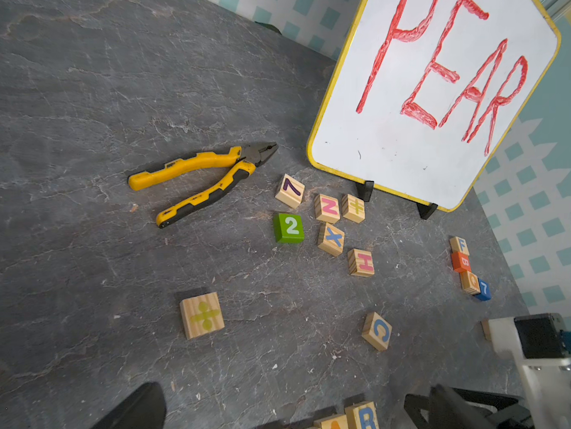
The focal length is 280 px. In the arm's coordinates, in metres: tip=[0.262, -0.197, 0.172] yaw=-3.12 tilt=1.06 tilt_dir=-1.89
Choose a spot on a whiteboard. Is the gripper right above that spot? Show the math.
Whiteboard: at (435, 50)
Spot straight below the gripper: (189, 402)
Error right in the picture ~ 0.199 m
Error up in the picture ~ 0.357 m
Picture right, in the arm's axes = (cos(yaw), sin(yaw)) = (cos(-3.12), sin(-3.12)) = (-1.000, -0.022)
Picture up, in the arm's axes = (-sin(yaw), cos(yaw)) = (0.022, -1.000)
Move = error right * picture right + error up * picture up = 0.199 * (-1.000, -0.022) + 0.357 * (0.022, -1.000) = (-0.191, -0.361) m
Target = tip + move = (0.262, -0.197) + (-0.191, -0.361) = (0.071, -0.558) m
Length of the move = sqrt((-0.191)**2 + (-0.361)**2) = 0.408 m
Lined up (within 0.02 m)? 0.408 >= 0.02, so no
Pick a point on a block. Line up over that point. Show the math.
Block: at (202, 318)
Spot straight below the gripper: (189, 402)
Error right in the picture ~ -0.002 m
Error up in the picture ~ 0.058 m
Picture right, in the arm's axes = (cos(yaw), sin(yaw)) = (cos(-3.12), sin(-3.12)) = (-1.000, -0.022)
Picture up, in the arm's axes = (-sin(yaw), cos(yaw)) = (0.022, -1.000)
Move = error right * picture right + error up * picture up = -0.002 * (-1.000, -0.022) + 0.058 * (0.022, -1.000) = (0.003, -0.058) m
Target = tip + move = (0.262, -0.197) + (0.003, -0.058) = (0.265, -0.255) m
Length of the move = sqrt(0.003**2 + (-0.058)**2) = 0.058 m
Already lined up (within 0.02 m)? 0.058 >= 0.02, so no
